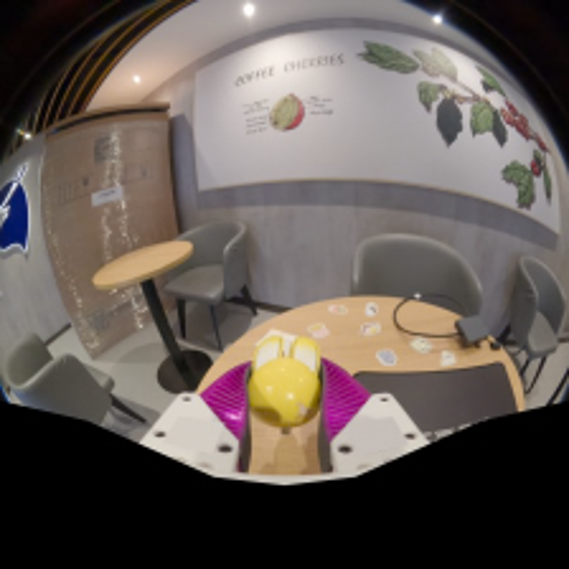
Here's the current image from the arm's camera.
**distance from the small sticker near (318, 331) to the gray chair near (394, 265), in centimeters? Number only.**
79.9

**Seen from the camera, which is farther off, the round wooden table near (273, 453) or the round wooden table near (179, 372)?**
round wooden table near (179, 372)

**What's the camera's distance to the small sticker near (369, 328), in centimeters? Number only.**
38.6

